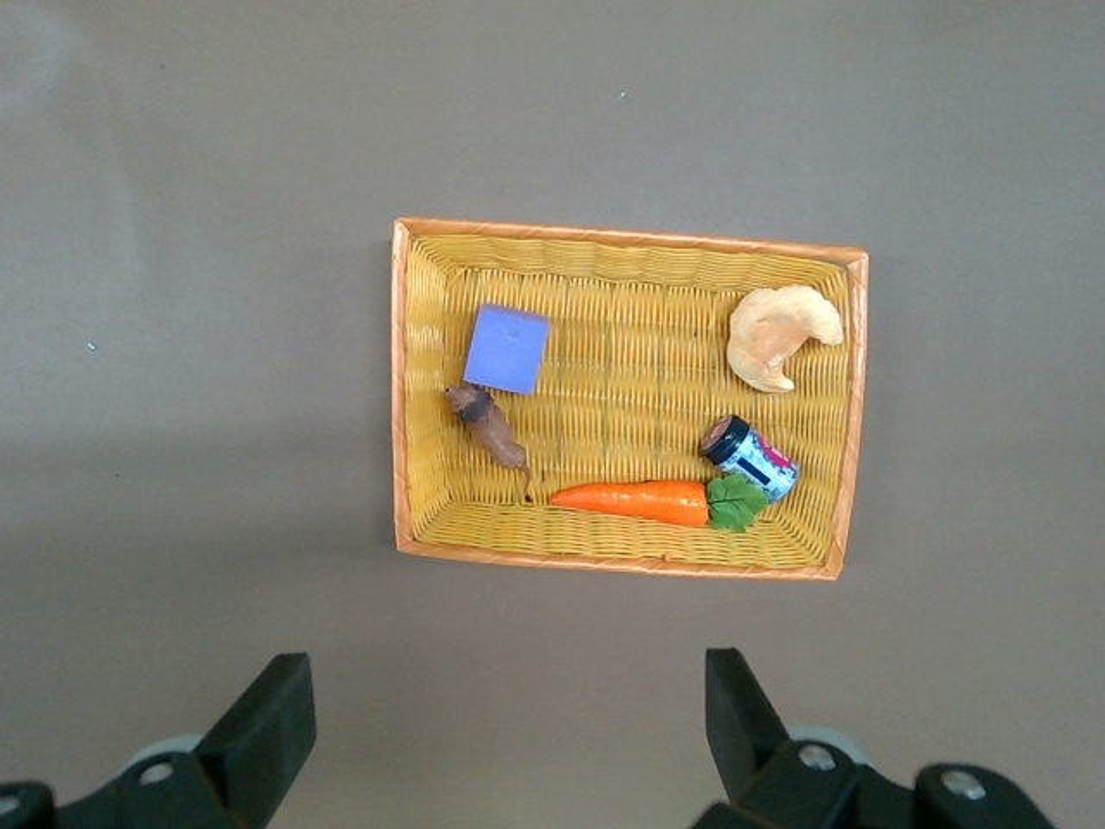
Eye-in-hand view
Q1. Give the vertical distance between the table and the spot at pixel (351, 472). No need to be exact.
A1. It's 0 centimetres up.

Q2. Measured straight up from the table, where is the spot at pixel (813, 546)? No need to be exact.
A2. Its height is 4 centimetres.

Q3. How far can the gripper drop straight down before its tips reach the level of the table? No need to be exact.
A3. I'd estimate 47 centimetres.

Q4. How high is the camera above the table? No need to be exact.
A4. The camera is at 62 centimetres.

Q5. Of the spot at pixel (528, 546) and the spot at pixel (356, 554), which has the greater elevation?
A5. It's the spot at pixel (528, 546).

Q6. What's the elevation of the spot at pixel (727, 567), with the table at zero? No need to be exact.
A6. It's 6 centimetres up.

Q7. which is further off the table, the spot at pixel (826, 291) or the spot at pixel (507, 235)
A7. It's the spot at pixel (507, 235).

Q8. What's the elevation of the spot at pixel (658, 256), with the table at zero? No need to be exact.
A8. Its height is 5 centimetres.

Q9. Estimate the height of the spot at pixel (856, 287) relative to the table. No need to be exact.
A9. Its height is 6 centimetres.

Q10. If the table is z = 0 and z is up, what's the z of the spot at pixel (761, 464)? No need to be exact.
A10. It's 5 centimetres up.

